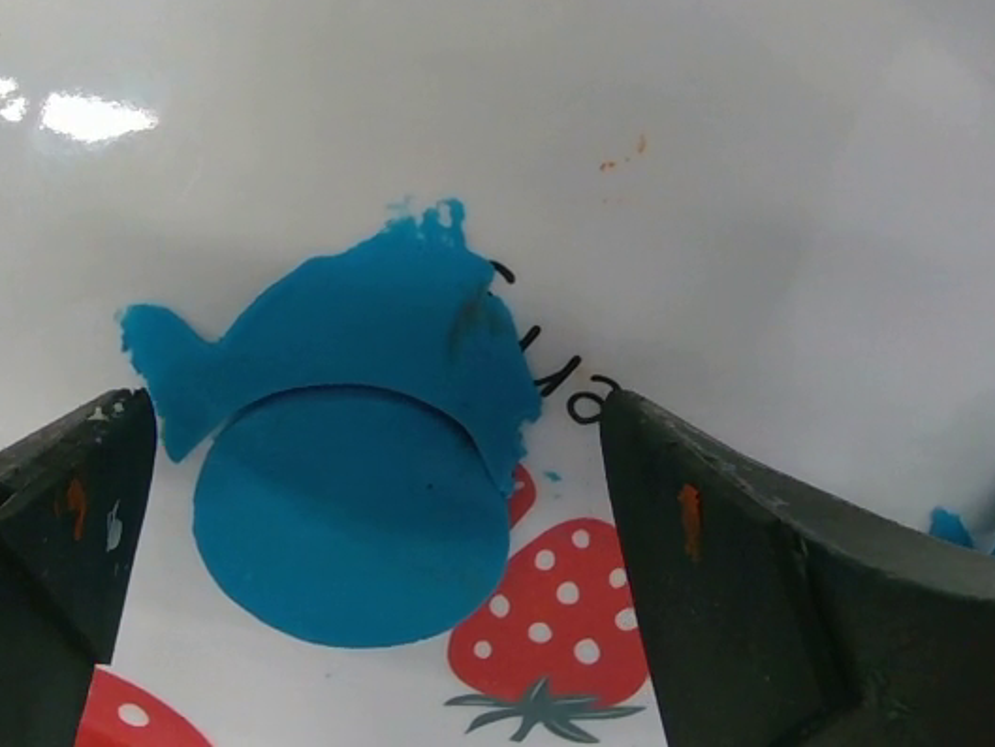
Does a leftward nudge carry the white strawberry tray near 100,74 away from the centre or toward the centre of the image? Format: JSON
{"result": "away from the centre"}
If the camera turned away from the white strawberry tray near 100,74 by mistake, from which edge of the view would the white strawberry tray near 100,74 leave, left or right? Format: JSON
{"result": "left"}
